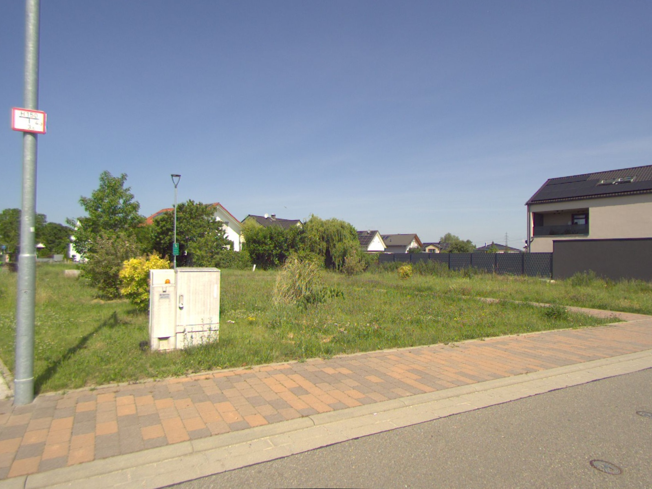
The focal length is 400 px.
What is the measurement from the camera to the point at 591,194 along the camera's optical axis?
1330 inches

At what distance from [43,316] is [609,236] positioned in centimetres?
3545

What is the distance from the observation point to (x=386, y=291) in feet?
46.2

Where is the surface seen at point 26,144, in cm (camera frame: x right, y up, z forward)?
(-279, 89, 372)

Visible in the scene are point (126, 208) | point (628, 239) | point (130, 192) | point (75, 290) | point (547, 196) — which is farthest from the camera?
point (547, 196)

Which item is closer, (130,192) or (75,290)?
(75,290)

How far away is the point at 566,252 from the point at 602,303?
24009mm

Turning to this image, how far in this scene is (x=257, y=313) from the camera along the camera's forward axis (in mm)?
8212

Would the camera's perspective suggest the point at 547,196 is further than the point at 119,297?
Yes

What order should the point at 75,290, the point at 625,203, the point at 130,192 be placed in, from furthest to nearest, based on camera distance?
the point at 625,203
the point at 130,192
the point at 75,290

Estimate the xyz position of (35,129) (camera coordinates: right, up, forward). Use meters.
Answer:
(-2.71, 1.03, 3.73)

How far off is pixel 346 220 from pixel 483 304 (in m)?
40.2

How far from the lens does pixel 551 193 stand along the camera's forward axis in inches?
1432

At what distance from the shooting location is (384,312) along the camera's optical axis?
321 inches

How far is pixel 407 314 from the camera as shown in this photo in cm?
861

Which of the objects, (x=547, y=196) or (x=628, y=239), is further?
(x=547, y=196)

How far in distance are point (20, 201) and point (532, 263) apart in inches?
1483

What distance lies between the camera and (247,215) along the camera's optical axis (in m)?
55.6

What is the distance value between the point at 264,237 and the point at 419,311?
32.6 metres

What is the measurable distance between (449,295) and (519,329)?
521 cm

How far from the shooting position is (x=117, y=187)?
50.5 feet

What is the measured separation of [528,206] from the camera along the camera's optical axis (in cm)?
3776

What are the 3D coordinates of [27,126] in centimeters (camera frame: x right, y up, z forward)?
(-274, 104, 366)
